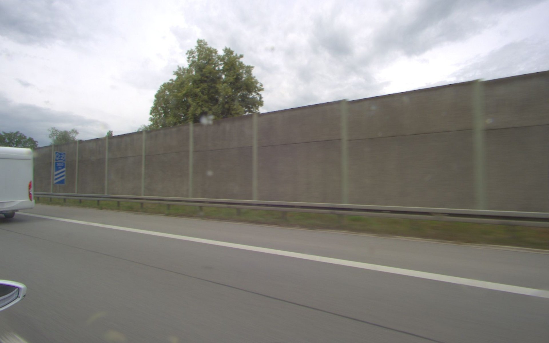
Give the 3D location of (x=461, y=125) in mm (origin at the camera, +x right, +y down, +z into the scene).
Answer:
(5594, -1469, 8397)

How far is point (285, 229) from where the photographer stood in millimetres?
8264

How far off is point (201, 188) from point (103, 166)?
9.35 metres

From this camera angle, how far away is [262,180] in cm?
1201

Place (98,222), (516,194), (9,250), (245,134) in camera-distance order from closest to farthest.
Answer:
1. (9,250)
2. (516,194)
3. (98,222)
4. (245,134)

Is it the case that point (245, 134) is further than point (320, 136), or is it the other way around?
point (245, 134)

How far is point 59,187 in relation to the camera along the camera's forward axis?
22084 mm

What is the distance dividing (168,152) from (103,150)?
6.82 metres

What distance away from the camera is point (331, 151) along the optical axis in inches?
412

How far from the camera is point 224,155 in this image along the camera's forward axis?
13.1 metres

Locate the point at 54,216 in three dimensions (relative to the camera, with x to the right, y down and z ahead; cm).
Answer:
(-886, 155, 1129)

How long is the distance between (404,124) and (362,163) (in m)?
1.79

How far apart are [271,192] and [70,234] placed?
22.5 feet

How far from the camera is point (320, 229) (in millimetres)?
8498

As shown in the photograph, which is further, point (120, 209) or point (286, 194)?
point (120, 209)

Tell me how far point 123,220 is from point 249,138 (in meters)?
5.86

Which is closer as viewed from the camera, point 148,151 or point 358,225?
point 358,225

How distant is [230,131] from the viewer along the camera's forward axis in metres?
13.1

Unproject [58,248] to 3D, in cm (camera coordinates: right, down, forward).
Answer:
(-473, 150, 613)

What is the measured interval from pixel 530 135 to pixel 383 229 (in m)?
4.63

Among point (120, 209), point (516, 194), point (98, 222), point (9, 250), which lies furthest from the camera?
point (120, 209)

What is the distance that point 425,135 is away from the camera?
29.1 ft

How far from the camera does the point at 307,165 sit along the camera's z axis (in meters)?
11.0
